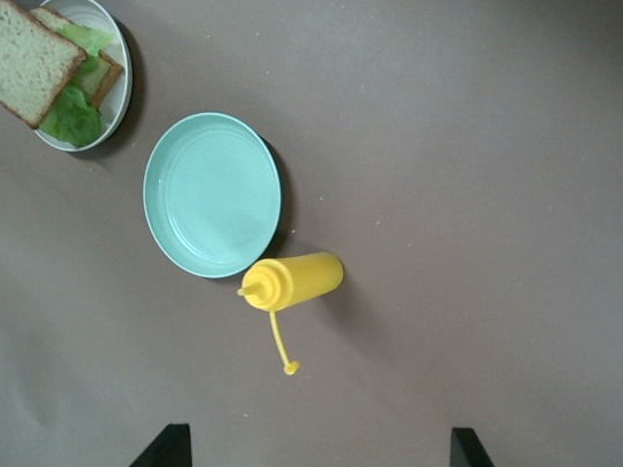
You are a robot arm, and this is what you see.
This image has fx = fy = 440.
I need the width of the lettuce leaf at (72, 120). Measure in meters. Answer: 0.069 m
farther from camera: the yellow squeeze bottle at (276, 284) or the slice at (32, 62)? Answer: The slice
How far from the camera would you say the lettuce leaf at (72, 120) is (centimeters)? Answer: 58.7 cm
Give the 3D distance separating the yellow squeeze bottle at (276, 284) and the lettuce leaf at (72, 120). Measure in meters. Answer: 0.430 m
